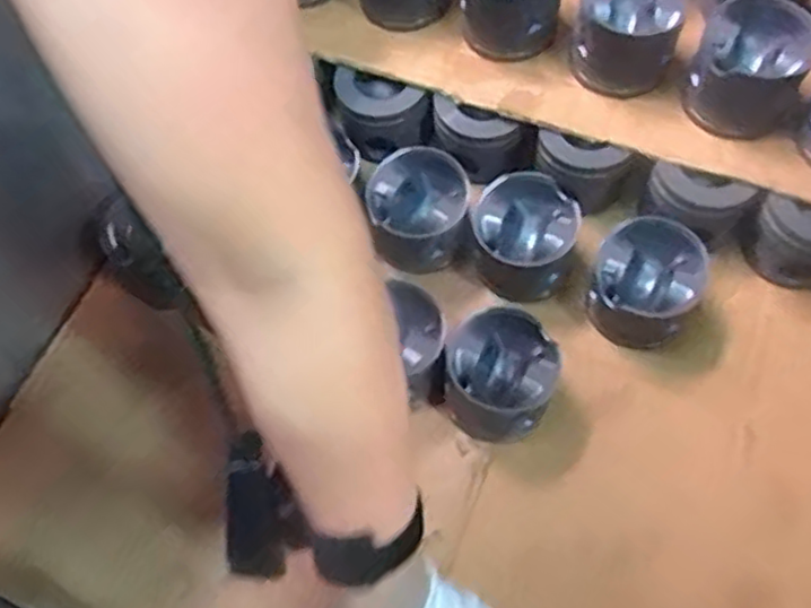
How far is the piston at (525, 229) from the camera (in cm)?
68.9
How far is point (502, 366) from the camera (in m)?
0.599
